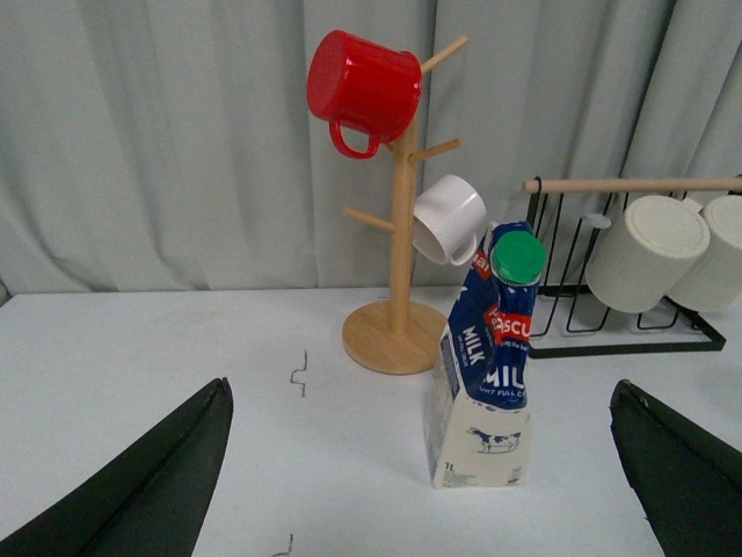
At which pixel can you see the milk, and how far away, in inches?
[487, 366], 11.5 inches
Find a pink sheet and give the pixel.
pink sheet not found
